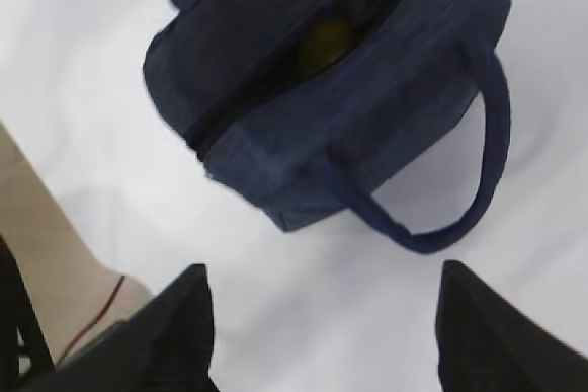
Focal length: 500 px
Along the approach direction, how far is the looped navy handle at (484,64) past the fingertips? (in meters) Round it. Reply in plain English.
=> 0.18 meters more.
Looking at the image, does the bag at (288,129) sit to the right of the end effector? Reply YES or NO.
=> NO
The gripper should point straight at the looped navy handle at (484,64). How far must it move in each in-plane direction? (in meters) Round it. Reply in plain English.
=> Adjust 0.09 meters to the right and 0.02 meters up.
